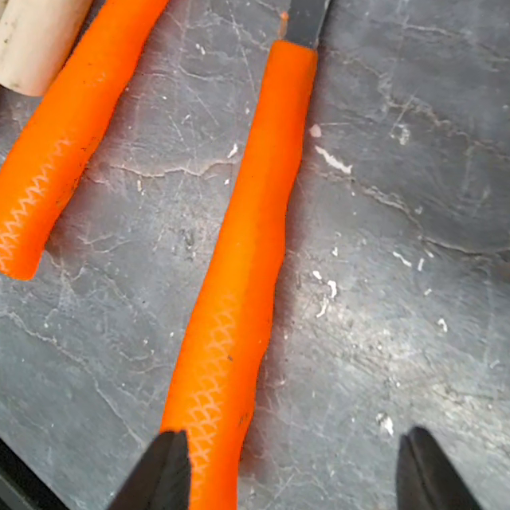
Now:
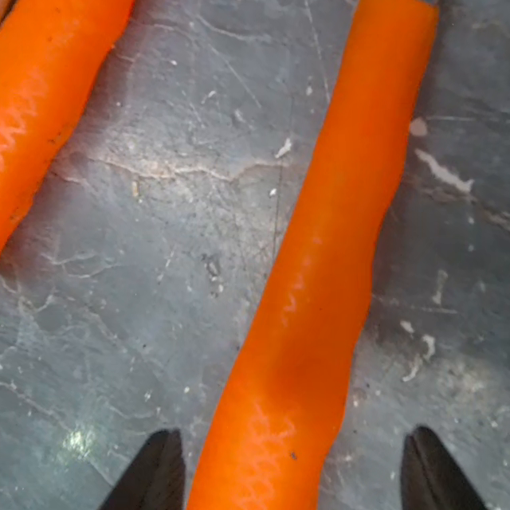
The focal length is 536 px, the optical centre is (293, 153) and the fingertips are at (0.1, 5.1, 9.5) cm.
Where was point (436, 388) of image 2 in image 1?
[339, 321]
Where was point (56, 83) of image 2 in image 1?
[87, 116]
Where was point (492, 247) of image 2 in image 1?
[368, 212]
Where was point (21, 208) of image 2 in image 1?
[63, 199]
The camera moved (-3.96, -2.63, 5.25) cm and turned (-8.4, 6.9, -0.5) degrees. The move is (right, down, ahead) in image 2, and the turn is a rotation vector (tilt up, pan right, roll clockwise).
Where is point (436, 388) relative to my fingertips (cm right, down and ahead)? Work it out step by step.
Same point in image 1: (339, 321)
Lens distortion: small
Corrected for the turn = (339, 321) rotated by (8.4, -6.9, 0.5) degrees = (273, 238)
Parallax in x = 273 - 436 = -163 px
Pixels from centre = 273 - 293 = -20 px
Depth = (focal length × move right - pixels from centre × move ahead) / parallax = (536 × (-3.96) - (-20) × 5.25) / (-163) = (-2122.56 - (-105)) / (-163) = -2017.56 / (-163) = 12.4 cm
Right of the camera ≈ 3.3 cm
Down from the camera ≈ 5.1 cm
From the fingertips = (right, down, depth) - fingertips = (3.3, 5.1, 12.4) - (0.1, 5.1, 9.5) = (3.2, 0.0, 2.9) cm
Would the fingertips close on that exact spot? no
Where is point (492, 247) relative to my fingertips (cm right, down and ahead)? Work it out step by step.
Same point in image 1: (368, 212)
Lens distortion: small
Corrected for the turn = (368, 212) rotated by (8.4, -6.9, 0.5) degrees = (302, 133)
Parallax in x = 302 - 492 = -190 px
Pixels from centre = 302 - 293 = 9 px
Depth = (focal length × move right - pixels from centre × move ahead) / parallax = (536 × (-3.96) - 9 × 5.25) / (-190) = (-2122.56 - 47.25) / (-190) = -2169.81 / (-190) = 11.4 cm
Right of the camera = (x - centre x) × depth / focal length = (492 - 293) × 11.4 / 536 = 4.2 cm
Down from the camera = (y - centre y) × depth / focal length = (247 - 153) × 11.4 / 536 = 2.0 cm
From the fingertips = (right, down, depth) - fingertips = (4.2, 2.0, 11.4) - (0.1, 5.1, 9.5) = (4.1, -3.1, 1.9) cm
Would the fingertips close on that exact spot? no
